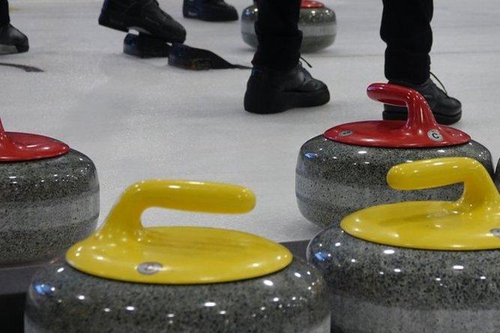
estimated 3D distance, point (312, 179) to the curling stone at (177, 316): 0.78 m.
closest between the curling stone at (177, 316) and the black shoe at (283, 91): The curling stone.
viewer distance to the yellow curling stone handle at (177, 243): 1.85 m.
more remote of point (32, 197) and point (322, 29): Point (322, 29).
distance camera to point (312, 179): 2.50 m.
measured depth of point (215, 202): 1.85 m.
